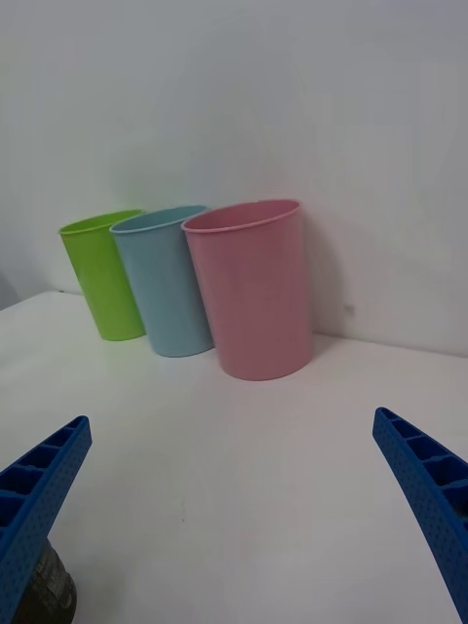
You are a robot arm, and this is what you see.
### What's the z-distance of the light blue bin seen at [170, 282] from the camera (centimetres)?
about 58.1 centimetres

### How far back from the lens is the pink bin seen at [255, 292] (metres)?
about 0.479 metres

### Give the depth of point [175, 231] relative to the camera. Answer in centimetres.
about 55.2 centimetres

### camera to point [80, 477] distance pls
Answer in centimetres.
about 43.3 centimetres

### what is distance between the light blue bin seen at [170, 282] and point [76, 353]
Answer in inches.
about 11.0 inches

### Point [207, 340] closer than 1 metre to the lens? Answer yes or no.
yes

